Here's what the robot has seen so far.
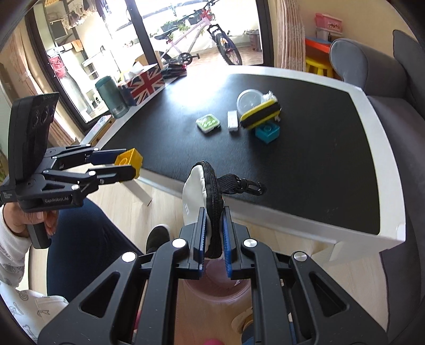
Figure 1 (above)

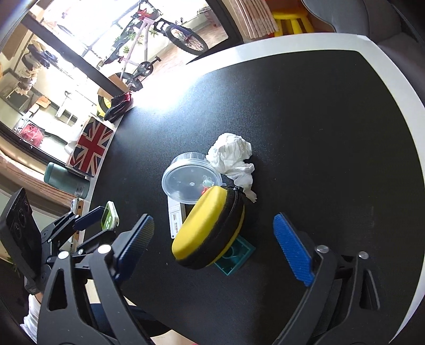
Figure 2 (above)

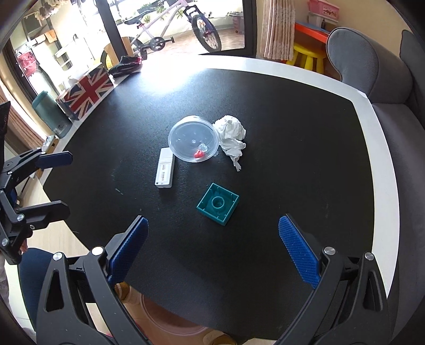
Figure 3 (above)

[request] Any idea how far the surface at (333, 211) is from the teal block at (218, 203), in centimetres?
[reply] 14.3 centimetres
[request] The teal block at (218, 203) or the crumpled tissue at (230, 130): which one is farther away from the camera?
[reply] the crumpled tissue
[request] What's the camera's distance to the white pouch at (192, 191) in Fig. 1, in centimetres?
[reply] 14.8 centimetres
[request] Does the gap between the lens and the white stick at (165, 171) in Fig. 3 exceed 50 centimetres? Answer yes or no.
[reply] no
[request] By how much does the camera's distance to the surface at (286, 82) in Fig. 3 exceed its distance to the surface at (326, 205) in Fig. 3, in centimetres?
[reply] 12.8 centimetres
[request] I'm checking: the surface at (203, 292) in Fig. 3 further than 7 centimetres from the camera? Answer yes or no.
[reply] yes
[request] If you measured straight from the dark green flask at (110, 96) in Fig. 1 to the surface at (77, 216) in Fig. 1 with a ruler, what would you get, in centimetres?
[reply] 40.0 centimetres
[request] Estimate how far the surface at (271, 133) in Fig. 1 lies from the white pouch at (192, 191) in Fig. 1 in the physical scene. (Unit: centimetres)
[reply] 17.6 centimetres
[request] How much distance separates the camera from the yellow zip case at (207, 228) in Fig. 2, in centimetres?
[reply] 9.9 centimetres
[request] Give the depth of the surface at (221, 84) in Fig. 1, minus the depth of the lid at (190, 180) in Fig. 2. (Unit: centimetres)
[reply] 29.9 centimetres
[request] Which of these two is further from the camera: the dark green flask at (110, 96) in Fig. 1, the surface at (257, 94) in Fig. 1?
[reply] the dark green flask at (110, 96) in Fig. 1
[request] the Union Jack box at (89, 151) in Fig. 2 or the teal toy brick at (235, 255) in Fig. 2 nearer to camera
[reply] the teal toy brick
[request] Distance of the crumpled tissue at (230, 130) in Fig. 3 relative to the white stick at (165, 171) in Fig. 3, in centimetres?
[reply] 9.5 centimetres
